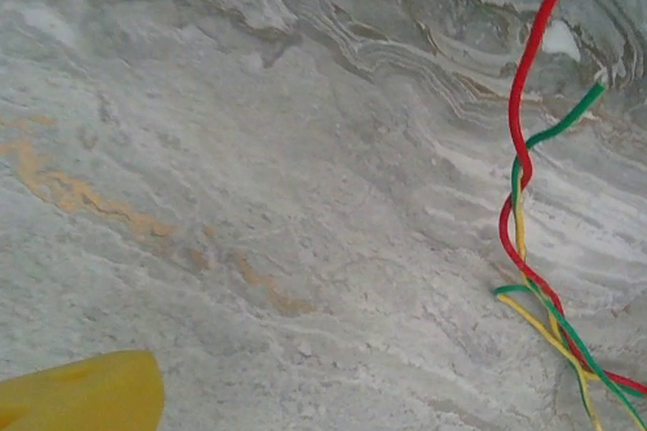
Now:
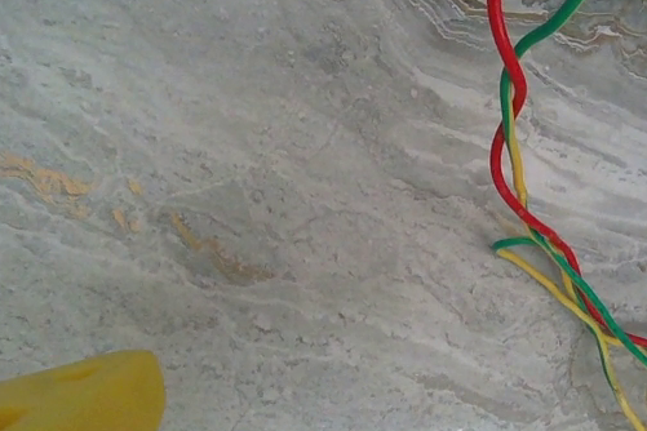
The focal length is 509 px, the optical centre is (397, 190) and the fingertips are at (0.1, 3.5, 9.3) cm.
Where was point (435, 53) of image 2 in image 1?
[452, 130]
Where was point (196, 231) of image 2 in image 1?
[256, 270]
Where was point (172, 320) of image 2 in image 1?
[232, 344]
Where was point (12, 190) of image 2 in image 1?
[112, 230]
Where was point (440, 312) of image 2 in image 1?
[448, 345]
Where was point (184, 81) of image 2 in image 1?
[252, 146]
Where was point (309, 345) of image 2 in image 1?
[341, 369]
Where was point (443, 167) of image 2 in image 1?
[455, 223]
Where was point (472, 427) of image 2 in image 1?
out of view
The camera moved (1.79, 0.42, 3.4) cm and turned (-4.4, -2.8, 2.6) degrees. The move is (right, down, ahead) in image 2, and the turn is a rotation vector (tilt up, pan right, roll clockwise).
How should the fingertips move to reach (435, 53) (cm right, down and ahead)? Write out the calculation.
Same point in image 1: (452, 130)
Lens distortion: small
Without the rotation = (452, 130) rotated by (4.4, 2.8, -2.6) degrees = (474, 86)
Shift in x = 474 − 435 = 39 px
Pixels from centre = 474 − 397 = 77 px
Depth = (focal length × move right − pixels from centre × move ahead) / shift = (509 × 1.79 − 77 × 3.4) / 39 = (911.11 − 261.8) / 39 = 649.31 / 39 = 16.6 cm
Right of the camera = (x − centre x) × depth / focal length = (435 − 397) × 16.6 / 509 = 1.2 cm
Down from the camera = (y − centre y) × depth / focal length = (53 − 190) × 16.6 / 509 = -4.5 cm
From the fingertips = (right, down, depth) − fingertips = (1.2, -4.5, 16.6) − (0.1, 3.5, 9.3) = (1.1, -8.0, 7.3) cm
Between the fingers? no
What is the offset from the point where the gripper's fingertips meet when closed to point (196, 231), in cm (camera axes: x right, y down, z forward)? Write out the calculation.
Same point in image 1: (256, 270)
Lens distortion: small
Without the rotation = (256, 270) rotated by (4.4, 2.8, -2.6) degrees = (286, 235)
Shift in x = 286 − 196 = 90 px
Pixels from centre = 286 − 397 = -111 px
Depth = (focal length × move right − pixels from centre × move ahead) / shift = (509 × 1.79 − (-111) × 3.4) / 90 = (911.11 − (-377.4)) / 90 = 1288.51 / 90 = 14.3 cm
Right of the camera = (x − centre x) × depth / focal length = (196 − 397) × 14.3 / 509 = -5.6 cm
Down from the camera = (y − centre y) × depth / focal length = (231 − 190) × 14.3 / 509 = 1.2 cm
From the fingertips = (right, down, depth) − fingertips = (-5.6, 1.2, 14.3) − (0.1, 3.5, 9.3) = (-5.7, -2.3, 5.0) cm
Between the fingers? no
